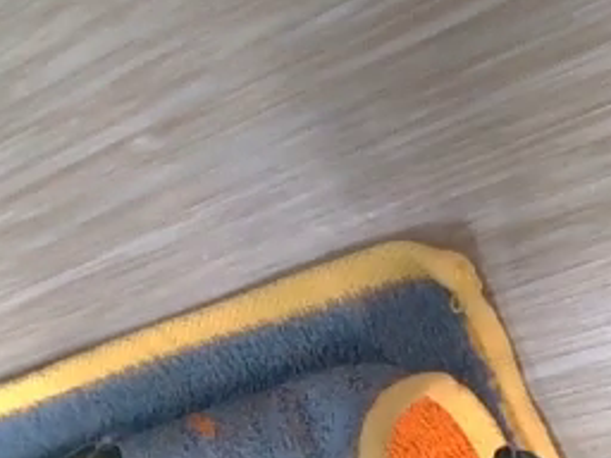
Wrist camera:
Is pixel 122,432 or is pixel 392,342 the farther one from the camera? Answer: Pixel 122,432.
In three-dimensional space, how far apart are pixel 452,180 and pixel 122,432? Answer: Approx. 106 mm.
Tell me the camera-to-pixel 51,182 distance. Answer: Approx. 203 mm.
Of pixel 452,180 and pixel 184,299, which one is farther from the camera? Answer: Pixel 184,299.
